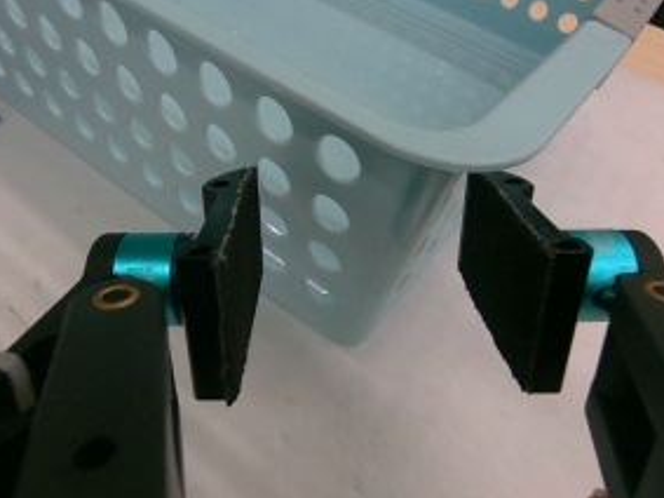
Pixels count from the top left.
Is pixel 327,440 more than 4.4 inches from where the picture was taken?
=> Yes
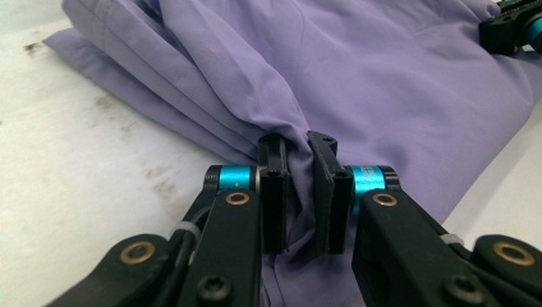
Is pixel 513,79 more than 2.5 inches from where the picture was taken?
=> Yes
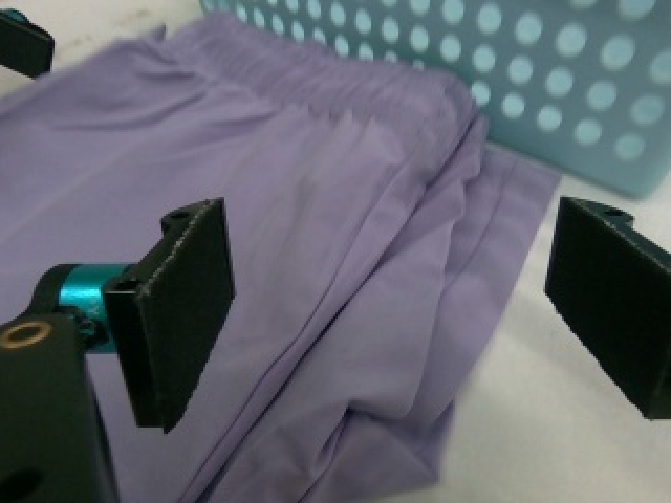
Is pixel 286,74 more than 20 inches from where the picture was taken?
=> No
